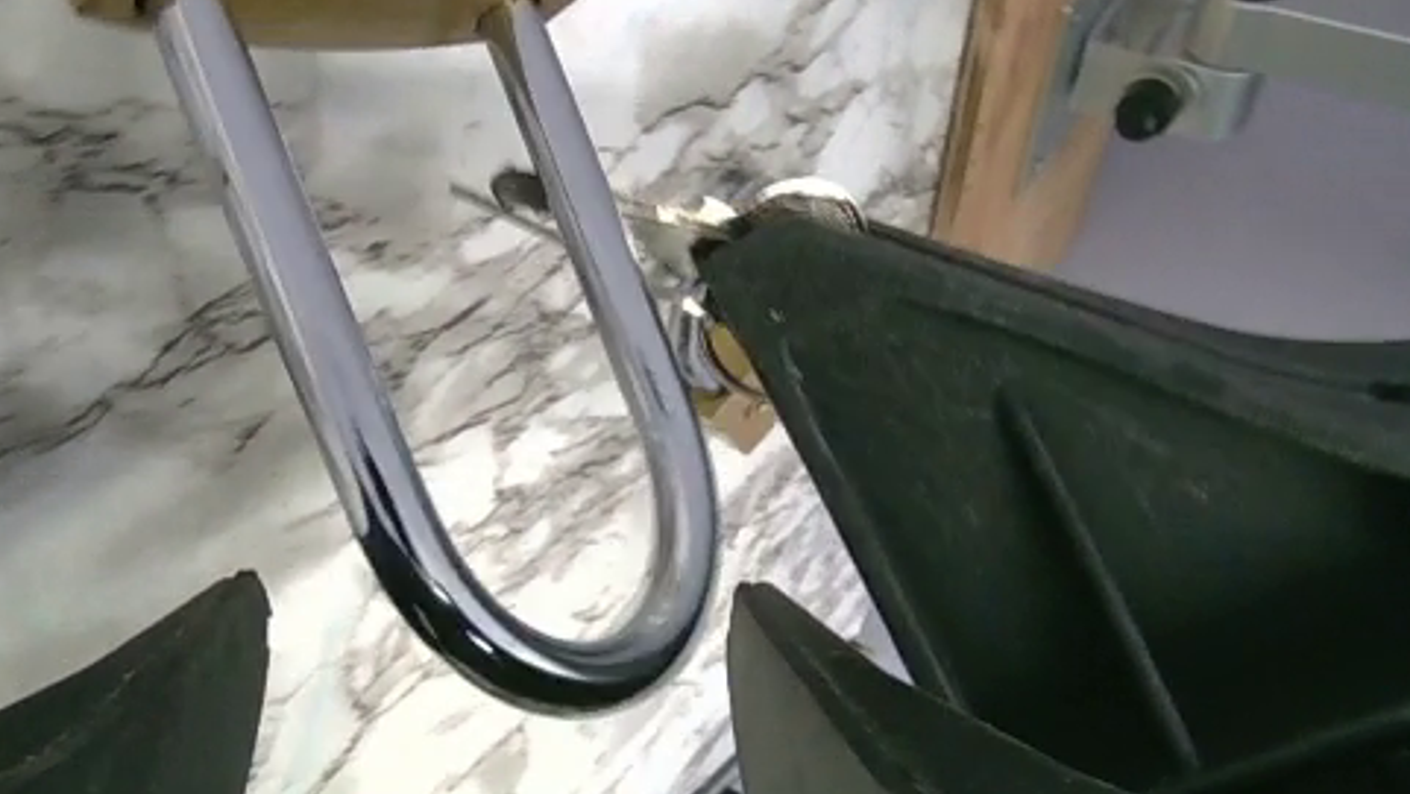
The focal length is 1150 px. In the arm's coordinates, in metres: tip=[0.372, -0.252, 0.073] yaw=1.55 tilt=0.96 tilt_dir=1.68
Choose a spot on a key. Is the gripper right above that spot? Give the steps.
Key: pixel (672, 224)
Where the gripper would land: (200, 440)
Error right in the image ≈ 0.030 m
Error up in the image ≈ 0.044 m
Image right, in the arm's axes = (cos(yaw), sin(yaw)) = (cos(1.55), sin(1.55)) = (0.021, 1.000)
Image up, in the arm's axes = (-sin(yaw), cos(yaw)) = (-1.000, 0.021)
Move = error right * image right + error up * image up = 0.030 * (0.021, 1.000) + 0.044 * (-1.000, 0.021) = (-0.043, 0.031) m
Goal = tip + move = (0.372, -0.252) + (-0.043, 0.031) = (0.329, -0.221) m
Distance to move = sqrt((-0.043)^2 + 0.031^2) = 0.053 m
Lined up (within 0.02 m)? 0.053 >= 0.02, so no
